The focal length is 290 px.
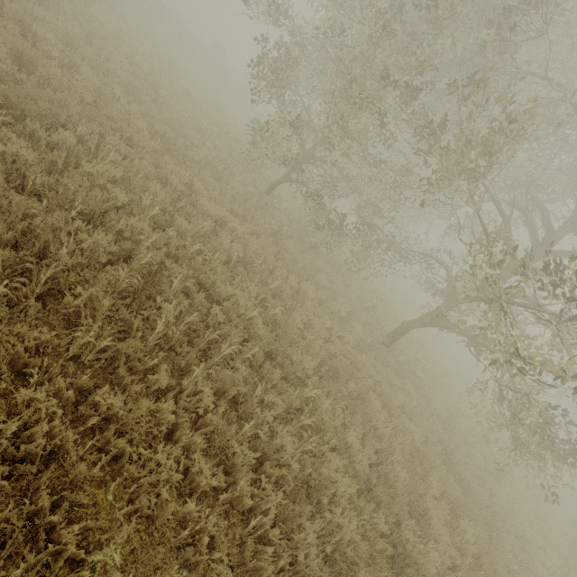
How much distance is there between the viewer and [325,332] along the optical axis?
863 cm

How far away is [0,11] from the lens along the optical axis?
7.16m

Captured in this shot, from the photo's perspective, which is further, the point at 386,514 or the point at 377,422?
the point at 377,422

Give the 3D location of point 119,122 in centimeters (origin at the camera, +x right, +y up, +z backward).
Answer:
(-455, 448, -777)

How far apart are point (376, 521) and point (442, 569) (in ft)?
6.21

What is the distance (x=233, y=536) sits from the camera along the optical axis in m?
3.61

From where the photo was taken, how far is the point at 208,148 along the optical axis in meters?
11.6

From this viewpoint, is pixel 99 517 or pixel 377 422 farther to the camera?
pixel 377 422

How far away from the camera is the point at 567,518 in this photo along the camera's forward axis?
13.2m

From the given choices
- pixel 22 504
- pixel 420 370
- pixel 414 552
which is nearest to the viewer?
pixel 22 504

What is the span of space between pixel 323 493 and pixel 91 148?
26.1 ft

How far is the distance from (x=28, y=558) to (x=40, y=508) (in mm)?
398

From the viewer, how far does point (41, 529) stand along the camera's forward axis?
2424 millimetres

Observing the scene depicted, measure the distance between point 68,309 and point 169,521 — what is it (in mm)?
2928

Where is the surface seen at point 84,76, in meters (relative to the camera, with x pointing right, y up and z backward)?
(-5.60, 5.82, -7.91)

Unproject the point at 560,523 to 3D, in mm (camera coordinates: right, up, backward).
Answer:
(11380, -9832, -12078)

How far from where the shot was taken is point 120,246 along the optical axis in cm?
522

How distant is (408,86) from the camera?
7070 mm

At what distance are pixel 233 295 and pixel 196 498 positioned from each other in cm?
383

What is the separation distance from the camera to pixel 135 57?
12.7m

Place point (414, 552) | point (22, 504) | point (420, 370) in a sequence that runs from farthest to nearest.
point (420, 370) > point (414, 552) > point (22, 504)

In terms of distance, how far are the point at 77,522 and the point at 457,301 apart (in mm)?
10497

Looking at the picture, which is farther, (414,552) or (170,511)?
(414,552)
